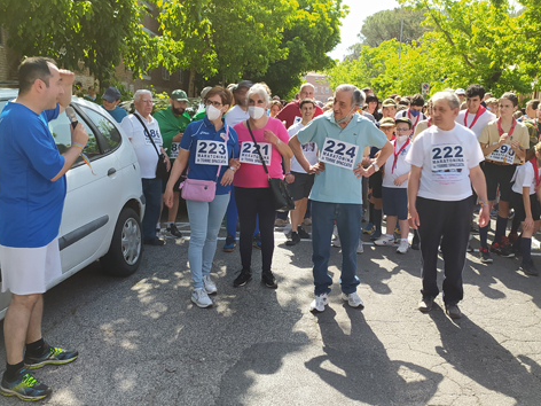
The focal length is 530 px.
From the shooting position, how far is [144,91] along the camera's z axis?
22.0ft

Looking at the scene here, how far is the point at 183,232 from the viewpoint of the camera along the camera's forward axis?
749cm

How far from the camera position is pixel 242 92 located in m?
5.84

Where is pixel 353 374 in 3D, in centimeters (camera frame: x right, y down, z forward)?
(55, 114, 351)

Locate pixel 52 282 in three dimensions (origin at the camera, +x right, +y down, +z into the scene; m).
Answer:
(-1.62, 0.59, 4.00)

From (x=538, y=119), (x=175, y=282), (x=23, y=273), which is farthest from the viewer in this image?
(x=538, y=119)

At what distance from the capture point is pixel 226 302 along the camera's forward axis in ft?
15.8

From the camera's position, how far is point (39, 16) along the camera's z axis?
717cm

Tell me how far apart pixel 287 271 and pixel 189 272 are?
1052 millimetres

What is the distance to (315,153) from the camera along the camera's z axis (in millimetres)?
6931

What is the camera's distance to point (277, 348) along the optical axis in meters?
3.89

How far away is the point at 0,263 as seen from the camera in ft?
10.5

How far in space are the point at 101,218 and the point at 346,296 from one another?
2273 millimetres

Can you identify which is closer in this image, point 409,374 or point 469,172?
point 409,374

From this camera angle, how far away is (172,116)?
7.22 metres

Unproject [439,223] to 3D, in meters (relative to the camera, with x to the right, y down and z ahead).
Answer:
(1.42, 0.17, 4.42)

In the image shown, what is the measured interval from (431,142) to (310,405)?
2.36 meters

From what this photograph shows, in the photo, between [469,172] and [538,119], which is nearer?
[469,172]

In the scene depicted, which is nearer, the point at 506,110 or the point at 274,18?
the point at 506,110

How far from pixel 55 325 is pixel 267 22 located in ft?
67.1

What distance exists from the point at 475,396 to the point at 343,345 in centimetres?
101

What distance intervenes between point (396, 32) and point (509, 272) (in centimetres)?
6791

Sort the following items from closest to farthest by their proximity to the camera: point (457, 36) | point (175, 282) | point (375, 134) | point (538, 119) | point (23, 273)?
1. point (23, 273)
2. point (375, 134)
3. point (175, 282)
4. point (538, 119)
5. point (457, 36)
